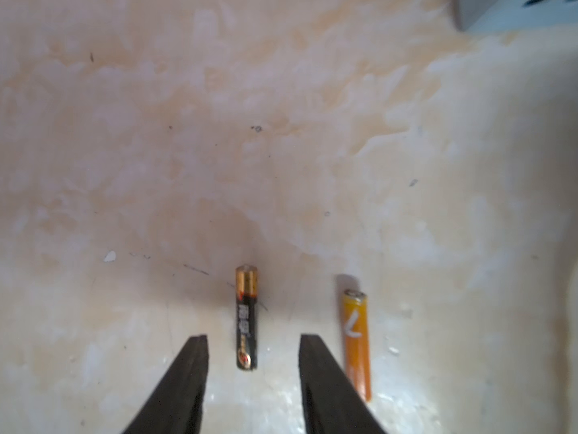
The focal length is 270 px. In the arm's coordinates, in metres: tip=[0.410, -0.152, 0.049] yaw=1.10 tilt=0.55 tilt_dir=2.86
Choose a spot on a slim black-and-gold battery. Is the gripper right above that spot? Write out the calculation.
Slim black-and-gold battery: pixel (245, 282)
Where the gripper would land: (259, 317)
Error right in the picture ≈ -0.005 m
Error up in the picture ≈ 0.015 m
Picture right, in the arm's axes = (cos(yaw), sin(yaw)) = (cos(1.10), sin(1.10)) = (0.454, 0.891)
Picture up, in the arm's axes = (-sin(yaw), cos(yaw)) = (-0.891, 0.454)
Move = error right × picture right + error up × picture up = -0.005 × (0.454, 0.891) + 0.015 × (-0.891, 0.454) = (-0.016, 0.002) m
Target = tip + move = (0.410, -0.152) + (-0.016, 0.002) = (0.394, -0.150) m
Distance to move = √((-0.016)² + 0.002²) = 0.016 m
Lined up (within 0.02 m)? 0.016 < 0.02, so yes
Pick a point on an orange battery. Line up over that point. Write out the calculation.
Orange battery: pixel (356, 299)
Where the gripper would land: (259, 317)
Error right in the picture ≈ 0.043 m
Error up in the picture ≈ 0.010 m
Picture right, in the arm's axes = (cos(yaw), sin(yaw)) = (cos(1.10), sin(1.10)) = (0.454, 0.891)
Picture up, in the arm's axes = (-sin(yaw), cos(yaw)) = (-0.891, 0.454)
Move = error right × picture right + error up × picture up = 0.043 × (0.454, 0.891) + 0.010 × (-0.891, 0.454) = (0.011, 0.043) m
Target = tip + move = (0.410, -0.152) + (0.011, 0.043) = (0.421, -0.109) m
Distance to move = √(0.011² + 0.043²) = 0.044 m
Lined up to begin with (within 0.02 m)? 0.044 ≥ 0.02, so no
